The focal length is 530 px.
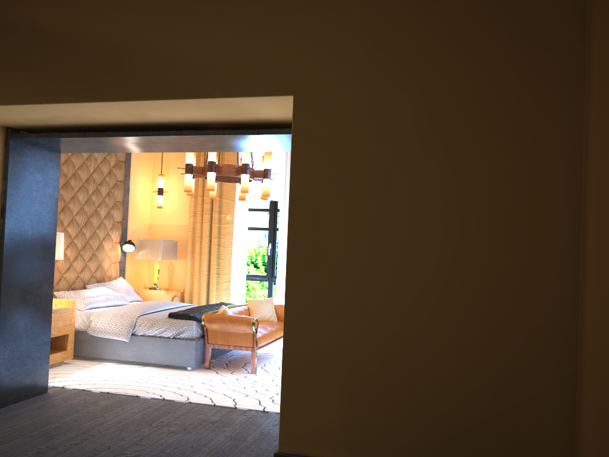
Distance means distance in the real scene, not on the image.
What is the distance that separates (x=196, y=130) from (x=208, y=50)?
0.90 meters

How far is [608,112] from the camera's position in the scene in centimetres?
227

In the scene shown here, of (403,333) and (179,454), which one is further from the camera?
(179,454)

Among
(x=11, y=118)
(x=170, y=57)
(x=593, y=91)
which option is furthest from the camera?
(x=11, y=118)

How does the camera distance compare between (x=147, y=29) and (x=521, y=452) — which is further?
(x=147, y=29)

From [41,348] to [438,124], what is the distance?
3771mm

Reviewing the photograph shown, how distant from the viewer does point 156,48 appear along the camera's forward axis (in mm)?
3219

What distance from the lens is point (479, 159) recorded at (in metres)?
2.74

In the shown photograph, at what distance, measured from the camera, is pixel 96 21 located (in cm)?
333

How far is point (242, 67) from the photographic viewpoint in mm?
3076

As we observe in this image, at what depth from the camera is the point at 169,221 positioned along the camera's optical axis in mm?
8451

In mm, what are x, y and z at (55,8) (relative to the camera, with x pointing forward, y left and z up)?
(3408, 1613, 1492)

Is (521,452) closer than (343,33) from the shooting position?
Yes

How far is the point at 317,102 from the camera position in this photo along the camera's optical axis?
2961 mm

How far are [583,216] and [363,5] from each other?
162 centimetres

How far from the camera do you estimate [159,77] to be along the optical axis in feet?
10.5

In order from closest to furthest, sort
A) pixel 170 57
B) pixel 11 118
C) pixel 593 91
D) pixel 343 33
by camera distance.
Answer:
1. pixel 593 91
2. pixel 343 33
3. pixel 170 57
4. pixel 11 118

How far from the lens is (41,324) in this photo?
4527 mm

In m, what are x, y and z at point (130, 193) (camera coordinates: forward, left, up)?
(7.97, 2.63, 0.70)

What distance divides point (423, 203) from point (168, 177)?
6.40m

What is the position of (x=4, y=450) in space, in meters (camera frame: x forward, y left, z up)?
(3.30, 1.88, -1.32)

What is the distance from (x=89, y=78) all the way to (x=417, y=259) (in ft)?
7.58

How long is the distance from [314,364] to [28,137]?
114 inches
